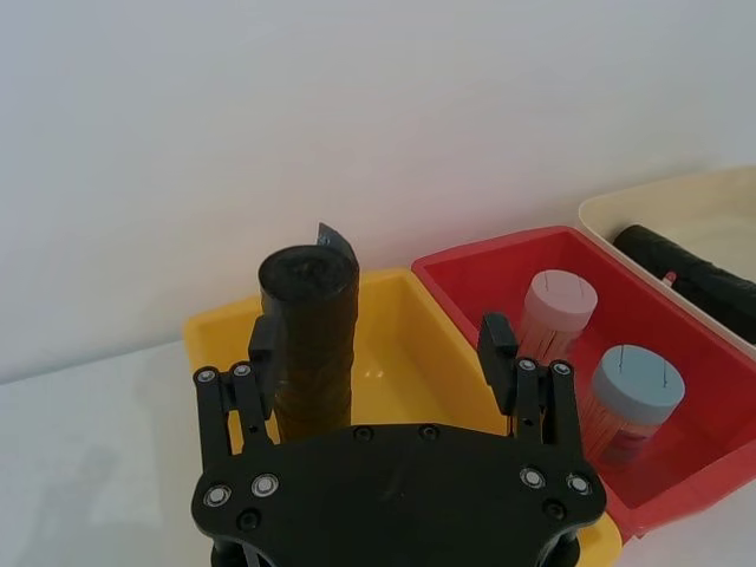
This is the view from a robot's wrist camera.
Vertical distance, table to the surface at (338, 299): 162 mm
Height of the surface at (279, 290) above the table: 166 mm
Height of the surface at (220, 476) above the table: 222 mm
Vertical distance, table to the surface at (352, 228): 74 mm
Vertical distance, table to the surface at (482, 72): 202 mm
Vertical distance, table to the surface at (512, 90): 185 mm
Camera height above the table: 308 mm
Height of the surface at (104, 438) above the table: 0 mm
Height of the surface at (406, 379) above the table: 0 mm
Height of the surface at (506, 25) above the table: 237 mm
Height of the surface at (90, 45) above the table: 235 mm
